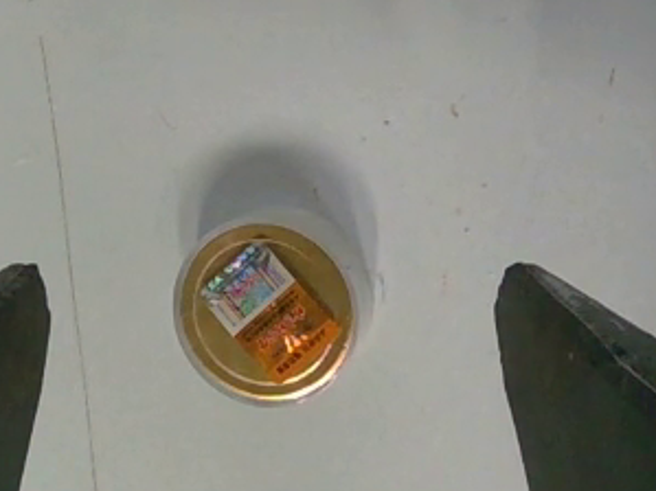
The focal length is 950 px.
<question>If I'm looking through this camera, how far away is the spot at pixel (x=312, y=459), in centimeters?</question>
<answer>~20.9 centimeters</answer>
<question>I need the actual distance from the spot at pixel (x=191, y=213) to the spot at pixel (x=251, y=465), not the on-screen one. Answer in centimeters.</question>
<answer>~5.8 centimeters</answer>
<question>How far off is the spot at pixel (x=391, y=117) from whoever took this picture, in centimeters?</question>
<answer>~19.3 centimeters</answer>
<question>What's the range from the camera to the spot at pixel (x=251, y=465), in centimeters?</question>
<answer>~21.3 centimeters</answer>
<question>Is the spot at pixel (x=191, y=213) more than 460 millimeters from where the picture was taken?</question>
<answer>no</answer>
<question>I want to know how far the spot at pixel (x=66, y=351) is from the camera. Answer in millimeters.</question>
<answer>~218 millimeters</answer>
